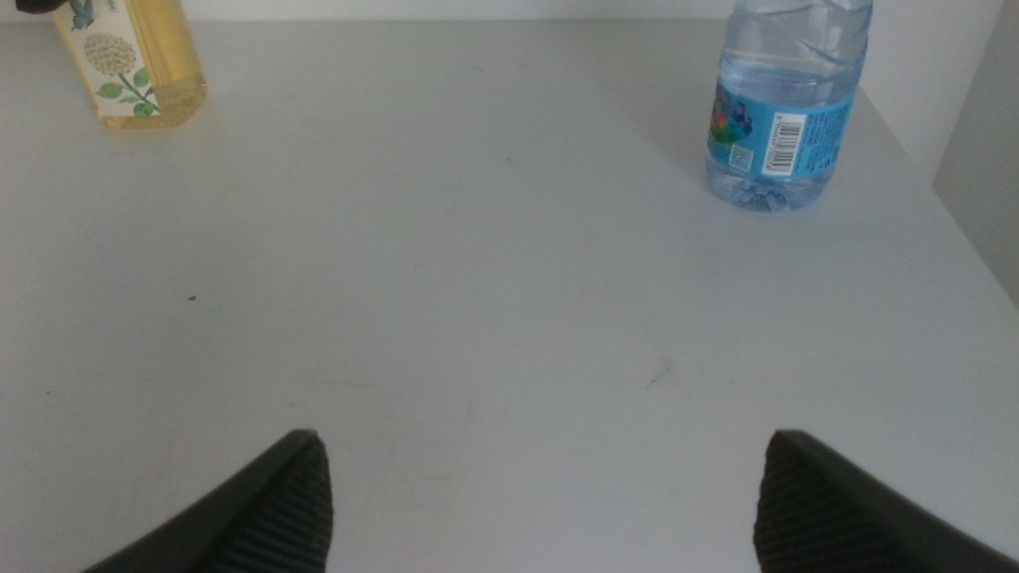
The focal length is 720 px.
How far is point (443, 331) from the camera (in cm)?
31.6
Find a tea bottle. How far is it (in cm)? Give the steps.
Position in the image: (142, 67)
Endpoints: (80, 76), (191, 40)
Size in the image = sqrt((191 - 80)^2 + (76 - 40)^2) = 117 px
Real size: about 6.6 cm
Distance from the camera = focal length * real size / size in the image = 720 * 6.6 / 117 = 40.6 cm
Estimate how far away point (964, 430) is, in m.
0.27
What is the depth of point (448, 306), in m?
0.33
